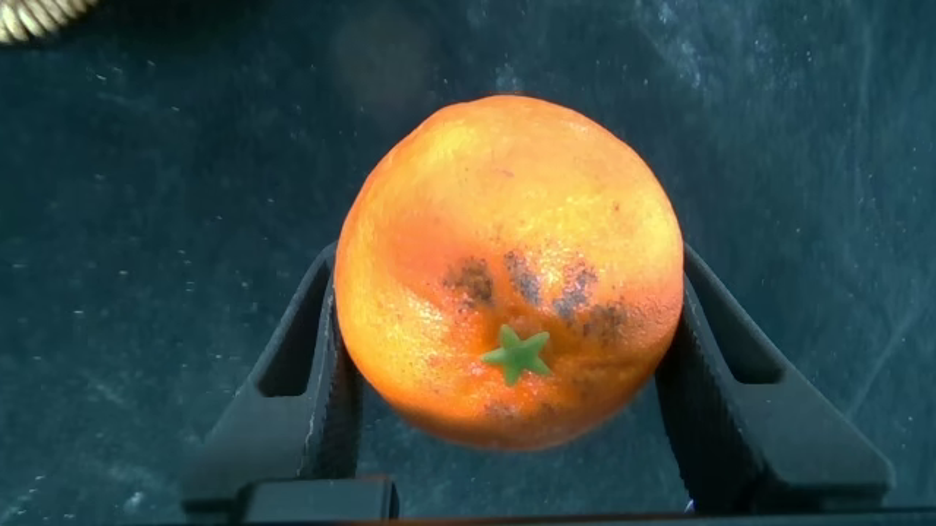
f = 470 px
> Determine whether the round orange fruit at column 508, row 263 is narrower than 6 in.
Yes
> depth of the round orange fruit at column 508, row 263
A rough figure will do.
7 cm
